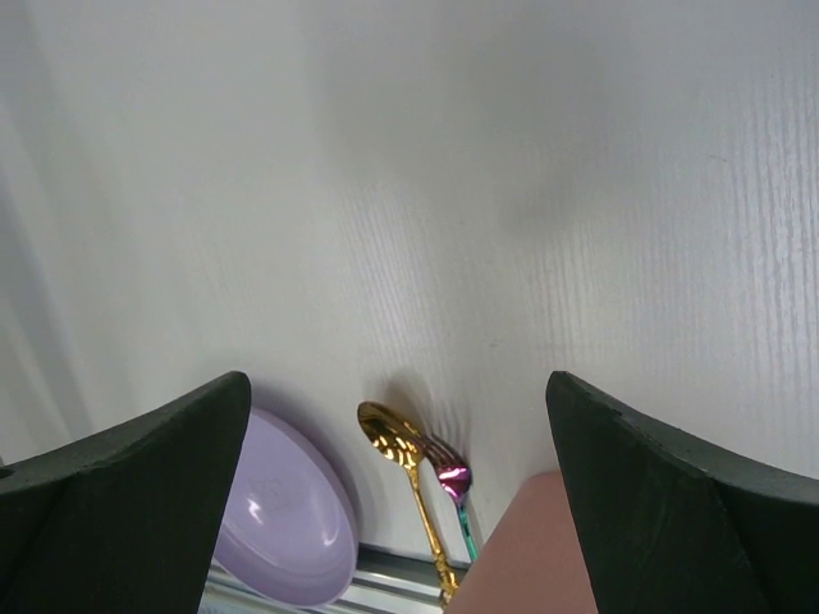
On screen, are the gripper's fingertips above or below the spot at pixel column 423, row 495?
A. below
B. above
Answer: B
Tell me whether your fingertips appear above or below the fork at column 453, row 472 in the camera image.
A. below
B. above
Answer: B
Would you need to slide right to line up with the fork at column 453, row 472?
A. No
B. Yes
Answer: B
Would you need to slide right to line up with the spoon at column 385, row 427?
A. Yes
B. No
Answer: B
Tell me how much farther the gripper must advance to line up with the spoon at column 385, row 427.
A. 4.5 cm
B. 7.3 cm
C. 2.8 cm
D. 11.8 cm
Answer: B
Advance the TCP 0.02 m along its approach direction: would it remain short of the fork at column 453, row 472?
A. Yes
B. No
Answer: A
